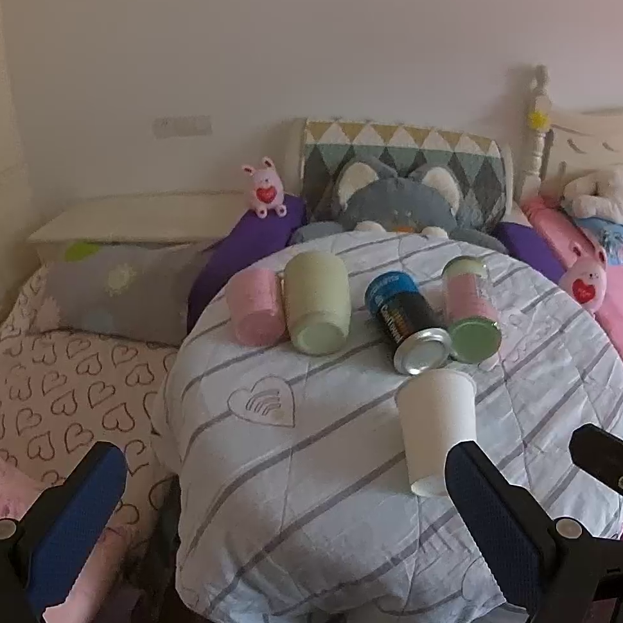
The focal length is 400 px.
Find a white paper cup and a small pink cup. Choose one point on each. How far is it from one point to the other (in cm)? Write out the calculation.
White paper cup: pixel (436, 403), depth: about 29.0 cm
Small pink cup: pixel (254, 290), depth: about 42.7 cm
Gap in the image plane: about 18.2 cm
Depth gap = 42.7 - 29.0 = 13.7 cm
Straight-line distance = sqrt(gap in the image plane^2 + depth gap^2) = sqrt(18.2^2 + 13.7^2) = 22.8 cm
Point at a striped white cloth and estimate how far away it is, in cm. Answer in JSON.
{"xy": [304, 525], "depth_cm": 28.0}
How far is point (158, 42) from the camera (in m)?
1.162
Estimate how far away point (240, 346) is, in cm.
43.9
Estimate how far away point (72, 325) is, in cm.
115.7
